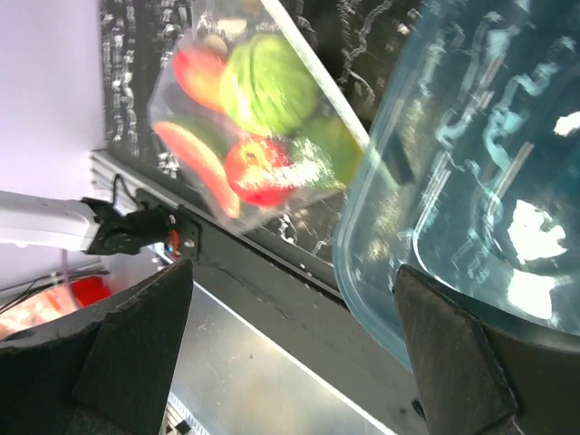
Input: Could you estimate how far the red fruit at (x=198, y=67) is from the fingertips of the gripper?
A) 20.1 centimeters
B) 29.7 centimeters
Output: B
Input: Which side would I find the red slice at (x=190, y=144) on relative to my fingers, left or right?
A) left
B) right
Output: A
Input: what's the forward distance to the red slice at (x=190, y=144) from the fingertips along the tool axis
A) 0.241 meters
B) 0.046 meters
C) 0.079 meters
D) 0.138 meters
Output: A
